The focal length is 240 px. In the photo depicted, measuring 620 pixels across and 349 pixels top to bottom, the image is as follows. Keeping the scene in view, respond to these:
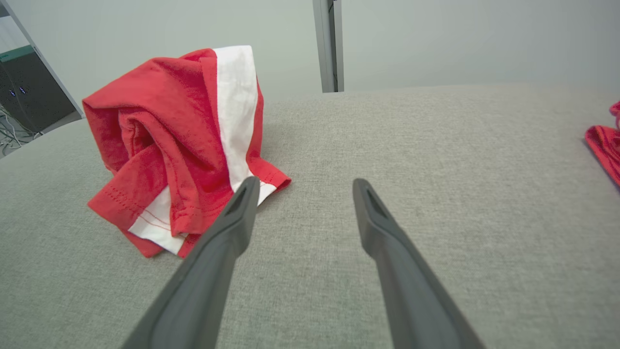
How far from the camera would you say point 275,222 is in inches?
7.23

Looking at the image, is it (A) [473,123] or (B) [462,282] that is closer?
(B) [462,282]

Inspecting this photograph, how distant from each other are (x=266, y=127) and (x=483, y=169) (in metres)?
0.236

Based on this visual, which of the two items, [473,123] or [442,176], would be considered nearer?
[442,176]

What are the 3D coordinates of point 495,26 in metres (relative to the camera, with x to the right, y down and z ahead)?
(0.426, -0.329, 0.522)

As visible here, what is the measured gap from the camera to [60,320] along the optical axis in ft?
0.481

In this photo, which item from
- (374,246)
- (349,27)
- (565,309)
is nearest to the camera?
(374,246)

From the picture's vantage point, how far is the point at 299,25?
60.5cm

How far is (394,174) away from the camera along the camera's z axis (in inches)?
8.09

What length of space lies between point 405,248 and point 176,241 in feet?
0.513

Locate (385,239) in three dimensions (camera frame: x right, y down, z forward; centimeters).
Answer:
(2.5, 2.2, 7.6)

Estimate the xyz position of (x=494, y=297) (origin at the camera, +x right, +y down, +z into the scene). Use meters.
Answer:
(0.103, 0.070, 0.127)

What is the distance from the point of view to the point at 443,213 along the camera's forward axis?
17.0 cm

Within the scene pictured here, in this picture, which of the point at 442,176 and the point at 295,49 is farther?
the point at 295,49

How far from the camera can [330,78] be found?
67.9 cm

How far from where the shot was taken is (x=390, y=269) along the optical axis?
0.231 feet

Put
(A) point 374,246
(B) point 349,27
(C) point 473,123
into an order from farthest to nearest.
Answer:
(B) point 349,27, (C) point 473,123, (A) point 374,246

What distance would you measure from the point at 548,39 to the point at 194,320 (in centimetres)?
80.4

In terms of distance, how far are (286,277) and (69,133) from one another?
0.552 m

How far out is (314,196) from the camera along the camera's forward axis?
0.199m

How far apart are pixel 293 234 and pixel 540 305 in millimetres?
148

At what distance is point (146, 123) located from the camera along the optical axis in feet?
0.508

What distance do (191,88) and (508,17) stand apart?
0.685 meters
